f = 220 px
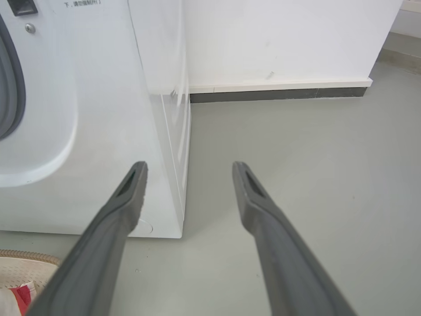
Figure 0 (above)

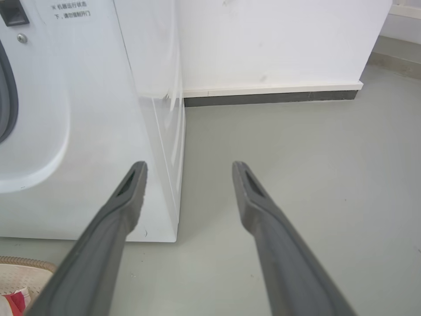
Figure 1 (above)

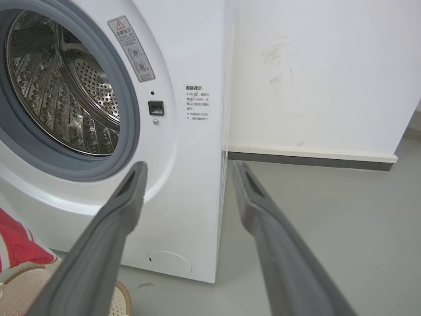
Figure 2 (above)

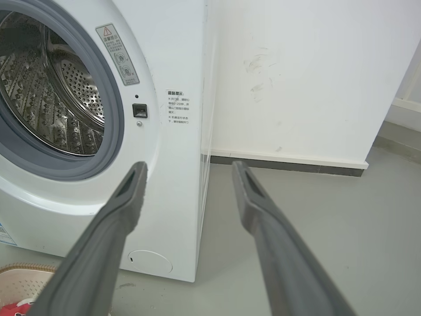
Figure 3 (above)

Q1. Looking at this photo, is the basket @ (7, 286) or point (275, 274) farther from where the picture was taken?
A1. the basket @ (7, 286)

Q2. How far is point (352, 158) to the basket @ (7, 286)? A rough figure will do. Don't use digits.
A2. one hundred twenty-five centimetres

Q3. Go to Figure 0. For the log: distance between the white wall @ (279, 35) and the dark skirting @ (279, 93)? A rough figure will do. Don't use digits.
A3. twenty-one centimetres

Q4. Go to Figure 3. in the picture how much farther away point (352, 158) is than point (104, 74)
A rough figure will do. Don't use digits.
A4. sixty-nine centimetres

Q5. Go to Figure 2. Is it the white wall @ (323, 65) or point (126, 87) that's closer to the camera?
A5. point (126, 87)

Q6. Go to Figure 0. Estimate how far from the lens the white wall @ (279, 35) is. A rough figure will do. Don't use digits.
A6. seventy-three centimetres

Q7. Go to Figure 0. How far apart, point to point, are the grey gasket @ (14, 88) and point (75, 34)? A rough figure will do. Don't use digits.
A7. thirteen centimetres

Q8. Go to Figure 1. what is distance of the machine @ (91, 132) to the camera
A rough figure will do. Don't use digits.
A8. twenty-four centimetres

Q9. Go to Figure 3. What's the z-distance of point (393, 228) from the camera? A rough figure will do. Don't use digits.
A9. eighty centimetres

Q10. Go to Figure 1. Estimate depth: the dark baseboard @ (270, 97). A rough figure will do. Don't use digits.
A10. eighty-nine centimetres

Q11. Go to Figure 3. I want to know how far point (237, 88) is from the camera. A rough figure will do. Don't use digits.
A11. eighty-eight centimetres

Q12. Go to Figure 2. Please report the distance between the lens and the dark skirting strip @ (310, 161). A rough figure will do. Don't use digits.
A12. ninety-nine centimetres

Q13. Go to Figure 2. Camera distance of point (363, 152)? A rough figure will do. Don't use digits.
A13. ninety-four centimetres

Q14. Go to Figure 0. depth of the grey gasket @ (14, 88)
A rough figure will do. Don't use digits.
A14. twenty-two centimetres

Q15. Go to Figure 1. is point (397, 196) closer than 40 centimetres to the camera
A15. nope

